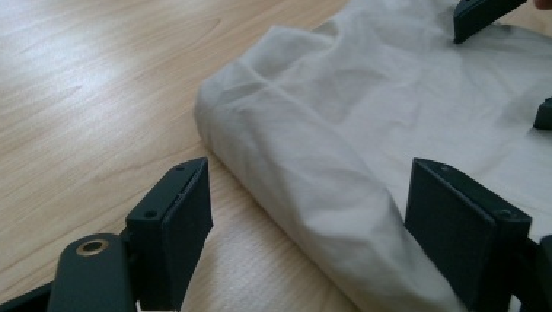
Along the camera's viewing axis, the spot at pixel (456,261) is 7 centimeters out.
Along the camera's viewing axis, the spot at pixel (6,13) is 20 centimeters out.
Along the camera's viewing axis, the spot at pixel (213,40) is 20 centimeters out.
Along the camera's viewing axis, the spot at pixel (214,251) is 11 centimeters out.
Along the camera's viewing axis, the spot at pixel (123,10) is 21 centimeters out.
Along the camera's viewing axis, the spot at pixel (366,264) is 8 centimeters out.
